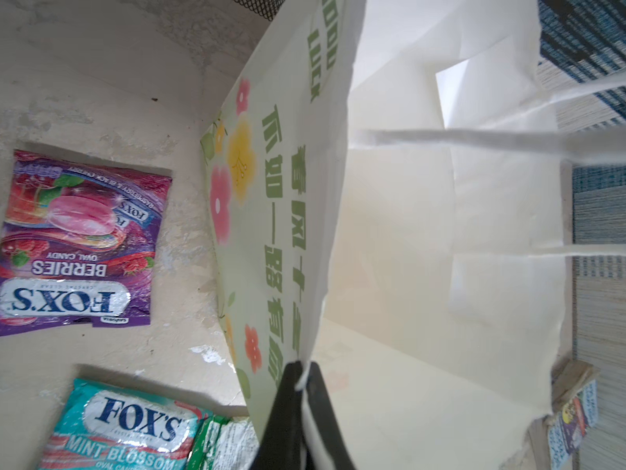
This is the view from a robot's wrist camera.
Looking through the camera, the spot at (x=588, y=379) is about 22.7 inches away.
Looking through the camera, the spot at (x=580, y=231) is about 27.2 inches away.
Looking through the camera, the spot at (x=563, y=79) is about 19.5 inches away.
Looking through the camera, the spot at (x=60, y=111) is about 10.1 inches away.
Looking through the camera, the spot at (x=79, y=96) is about 10.4 inches away.
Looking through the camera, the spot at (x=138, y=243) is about 10.3 inches away.
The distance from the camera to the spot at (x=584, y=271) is 26.4 inches.
